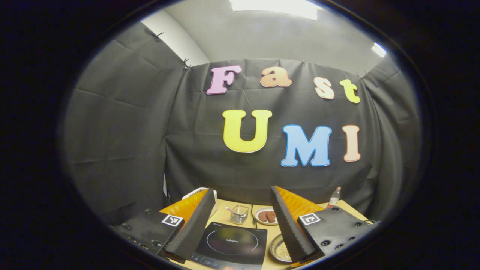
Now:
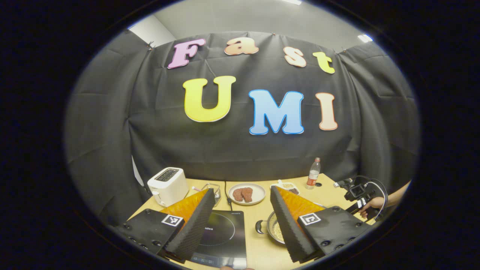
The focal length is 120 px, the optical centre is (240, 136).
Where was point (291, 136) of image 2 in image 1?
[318, 168]
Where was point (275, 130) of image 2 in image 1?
[304, 163]
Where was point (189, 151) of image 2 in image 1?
[223, 176]
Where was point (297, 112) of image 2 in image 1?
[325, 146]
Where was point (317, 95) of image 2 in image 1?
[344, 128]
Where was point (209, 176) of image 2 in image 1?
[240, 199]
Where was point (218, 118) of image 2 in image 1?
[255, 150]
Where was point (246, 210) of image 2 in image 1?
[270, 228]
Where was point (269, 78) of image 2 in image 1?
[301, 112]
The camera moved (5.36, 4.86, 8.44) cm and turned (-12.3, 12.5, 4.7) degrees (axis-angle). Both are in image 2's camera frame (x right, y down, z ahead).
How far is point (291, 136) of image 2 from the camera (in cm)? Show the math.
Match in image 1: (318, 168)
Lens distortion: too large to triangulate
Depth ≈ 75.0 cm
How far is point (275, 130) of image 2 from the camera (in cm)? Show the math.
Match in image 1: (304, 163)
Lens distortion: too large to triangulate
Depth ≈ 74.6 cm
